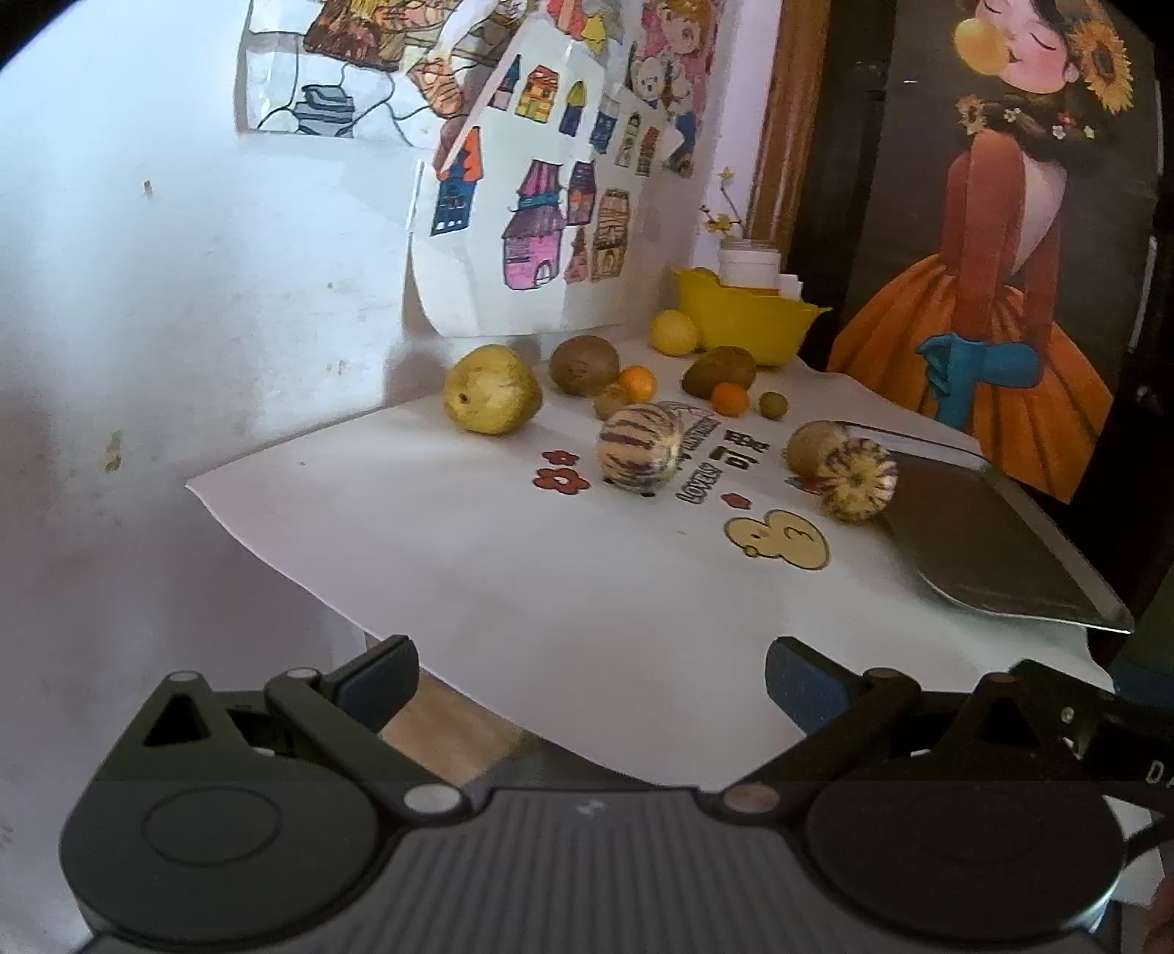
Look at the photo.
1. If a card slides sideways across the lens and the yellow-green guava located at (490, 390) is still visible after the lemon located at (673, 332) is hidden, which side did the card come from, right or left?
Right.
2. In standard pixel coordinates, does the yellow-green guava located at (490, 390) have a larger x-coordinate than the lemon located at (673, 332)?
No.
